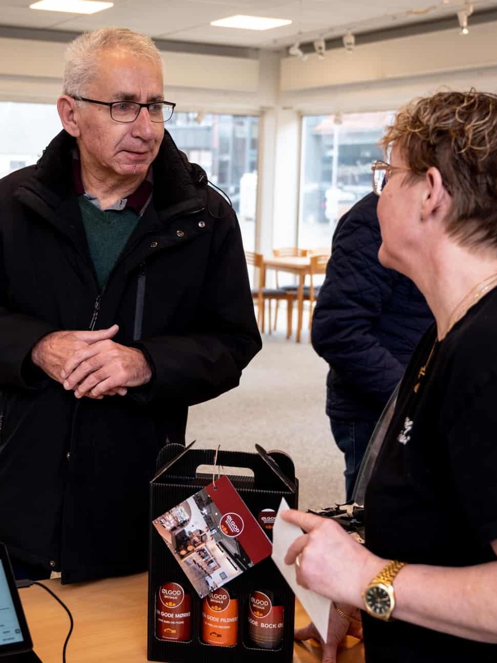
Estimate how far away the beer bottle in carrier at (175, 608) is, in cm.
148.6
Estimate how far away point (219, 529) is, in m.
1.449
